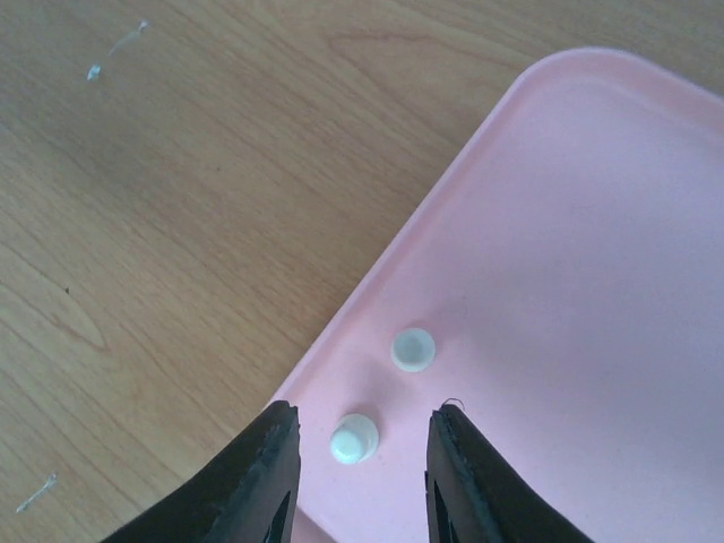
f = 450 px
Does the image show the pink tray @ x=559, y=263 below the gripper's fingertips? no
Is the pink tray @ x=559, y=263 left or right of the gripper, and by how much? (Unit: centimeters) right by 7.1 cm
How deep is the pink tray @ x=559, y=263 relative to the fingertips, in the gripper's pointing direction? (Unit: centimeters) 7.9 cm
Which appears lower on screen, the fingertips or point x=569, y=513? point x=569, y=513
